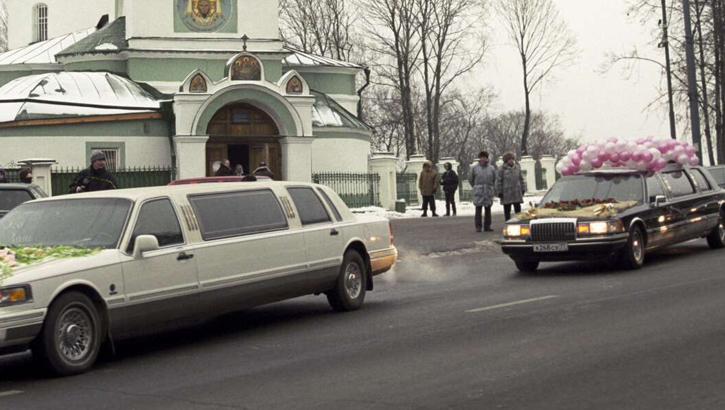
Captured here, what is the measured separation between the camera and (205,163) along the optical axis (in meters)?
41.2

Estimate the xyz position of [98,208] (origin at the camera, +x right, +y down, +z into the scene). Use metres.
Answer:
(-2.60, 0.03, 11.25)

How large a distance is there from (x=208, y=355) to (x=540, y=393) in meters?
3.64

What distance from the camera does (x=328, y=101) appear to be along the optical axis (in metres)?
47.2

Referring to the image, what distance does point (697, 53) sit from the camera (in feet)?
173

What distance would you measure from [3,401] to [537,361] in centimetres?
439

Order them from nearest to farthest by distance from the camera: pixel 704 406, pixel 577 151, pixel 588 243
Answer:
pixel 704 406, pixel 588 243, pixel 577 151

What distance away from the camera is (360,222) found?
14.3 m

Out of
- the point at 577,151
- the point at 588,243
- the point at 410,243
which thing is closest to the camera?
the point at 588,243

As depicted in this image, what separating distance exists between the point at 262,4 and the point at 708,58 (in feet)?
72.7

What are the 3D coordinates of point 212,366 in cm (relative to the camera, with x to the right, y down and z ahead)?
(-133, 143, 1025)

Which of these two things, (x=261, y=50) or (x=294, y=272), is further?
(x=261, y=50)

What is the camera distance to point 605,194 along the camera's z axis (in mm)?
18672

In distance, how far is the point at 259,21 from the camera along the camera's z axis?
44117 mm

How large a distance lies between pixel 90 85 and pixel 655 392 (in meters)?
36.1

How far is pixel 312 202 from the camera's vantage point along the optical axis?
44.7 ft

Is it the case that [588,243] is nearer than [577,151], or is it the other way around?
[588,243]

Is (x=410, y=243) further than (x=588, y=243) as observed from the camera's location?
Yes

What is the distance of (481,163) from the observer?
27890 millimetres

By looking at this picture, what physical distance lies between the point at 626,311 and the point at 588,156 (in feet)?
27.0

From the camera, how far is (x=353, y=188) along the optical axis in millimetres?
43673

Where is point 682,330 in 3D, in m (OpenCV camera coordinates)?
(3.12, 1.22, 11.41)

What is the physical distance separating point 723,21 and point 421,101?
2569 centimetres
